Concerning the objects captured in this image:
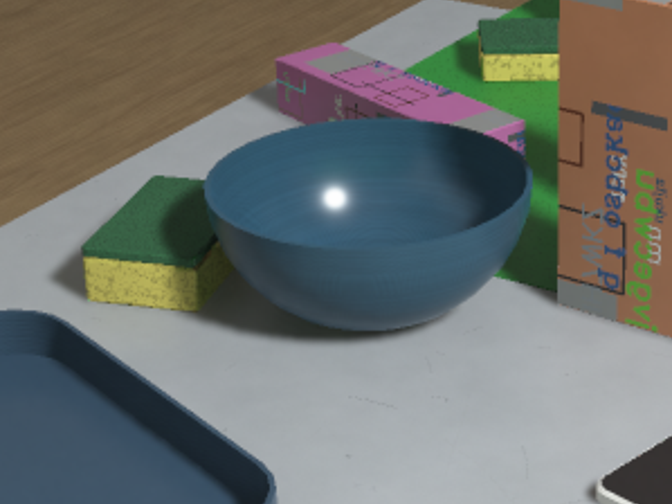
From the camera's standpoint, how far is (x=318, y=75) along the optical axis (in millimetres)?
1246

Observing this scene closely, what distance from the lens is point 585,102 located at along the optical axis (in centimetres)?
96.8

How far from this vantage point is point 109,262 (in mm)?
1044

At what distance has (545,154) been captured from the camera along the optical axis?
3.981 feet

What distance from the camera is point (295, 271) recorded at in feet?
3.14

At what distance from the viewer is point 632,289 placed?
3.256ft
